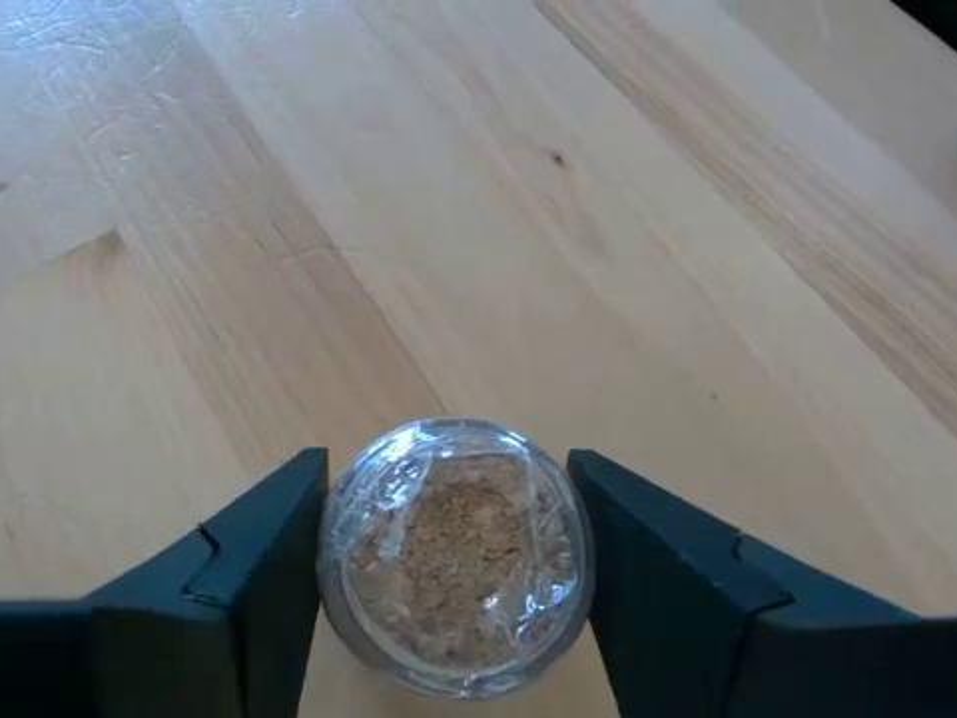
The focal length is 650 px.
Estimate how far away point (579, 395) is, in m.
0.15
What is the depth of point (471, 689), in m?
0.08
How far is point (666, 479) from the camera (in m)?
0.14
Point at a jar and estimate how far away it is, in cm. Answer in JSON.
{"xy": [453, 553], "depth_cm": 8.4}
